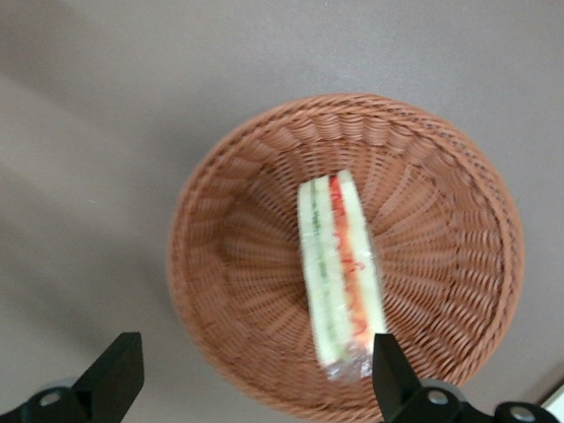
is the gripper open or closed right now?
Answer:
it's open
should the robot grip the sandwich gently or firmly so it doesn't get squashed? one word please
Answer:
gently
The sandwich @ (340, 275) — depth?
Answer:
28.3 centimetres.
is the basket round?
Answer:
yes, it's round
